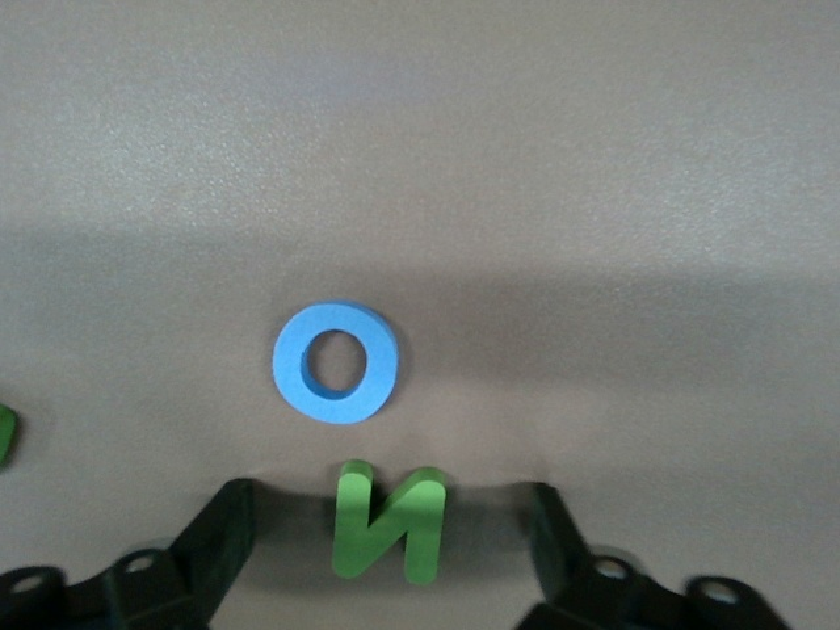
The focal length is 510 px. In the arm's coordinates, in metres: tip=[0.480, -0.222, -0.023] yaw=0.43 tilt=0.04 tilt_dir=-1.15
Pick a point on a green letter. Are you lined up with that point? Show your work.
Green letter: at (412, 511)
Spot straight below the gripper: (392, 513)
Gap right in the picture: about 0.007 m
Gap up in the picture: about 0.013 m
Picture right, in the arm's axes = (cos(yaw), sin(yaw)) = (cos(0.43), sin(0.43)) = (0.909, 0.417)
Picture up, in the arm's axes = (-sin(yaw), cos(yaw)) = (-0.417, 0.909)
Move = gap right * picture right + gap up * picture up = 0.007 * (0.909, 0.417) + 0.013 * (-0.417, 0.909) = (0.001, 0.015) m
Target = tip + move = (0.480, -0.222) + (0.001, 0.015) = (0.481, -0.207) m
Distance to move = sqrt(0.001^2 + 0.015^2) = 0.015 m
Lined up (within 0.02 m)? 0.015 < 0.02, so yes
